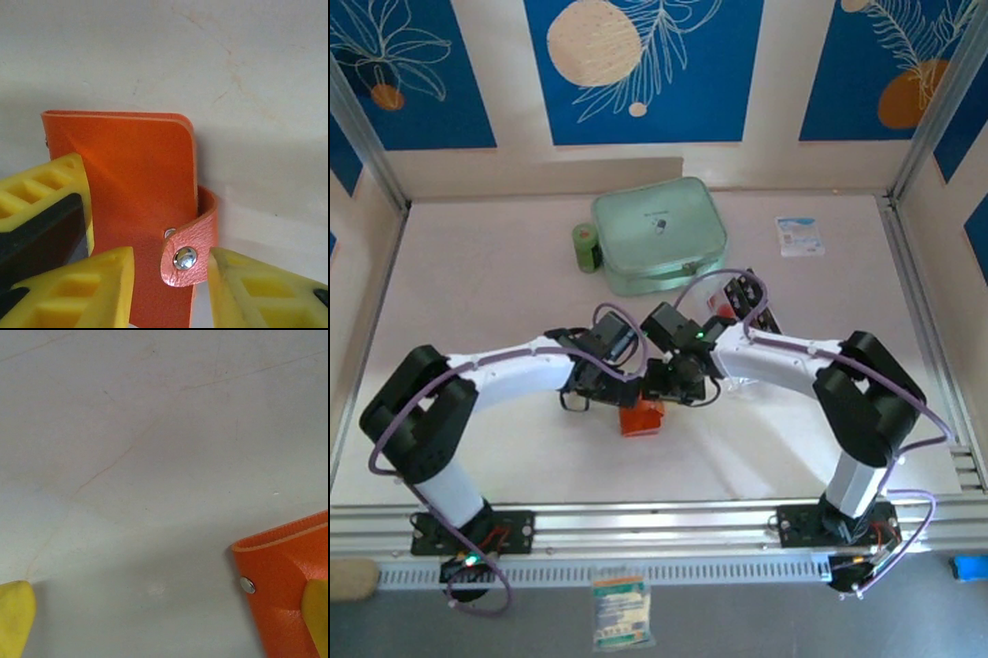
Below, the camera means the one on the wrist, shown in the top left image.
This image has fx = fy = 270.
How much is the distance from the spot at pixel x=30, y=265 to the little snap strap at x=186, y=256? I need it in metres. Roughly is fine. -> 0.06 metres
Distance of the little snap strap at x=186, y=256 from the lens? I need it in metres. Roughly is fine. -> 0.10 metres
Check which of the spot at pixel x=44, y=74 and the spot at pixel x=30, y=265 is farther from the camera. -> the spot at pixel x=44, y=74
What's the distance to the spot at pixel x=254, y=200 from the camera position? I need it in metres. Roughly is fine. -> 0.11 metres
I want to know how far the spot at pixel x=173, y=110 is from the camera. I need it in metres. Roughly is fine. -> 0.11 metres
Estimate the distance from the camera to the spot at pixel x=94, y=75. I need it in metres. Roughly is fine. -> 0.11 metres
